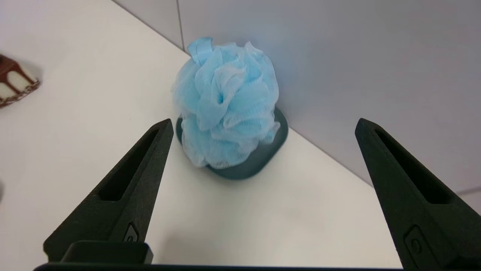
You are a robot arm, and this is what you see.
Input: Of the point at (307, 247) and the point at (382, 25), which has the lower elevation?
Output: It's the point at (307, 247).
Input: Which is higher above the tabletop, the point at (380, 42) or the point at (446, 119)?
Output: The point at (380, 42) is higher.
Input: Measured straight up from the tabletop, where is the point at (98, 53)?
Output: It's 0 mm up.
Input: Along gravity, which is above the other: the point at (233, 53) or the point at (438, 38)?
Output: The point at (438, 38) is higher.
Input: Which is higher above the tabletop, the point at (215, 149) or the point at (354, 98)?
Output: It's the point at (354, 98).
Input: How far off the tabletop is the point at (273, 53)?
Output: Its height is 110 mm.
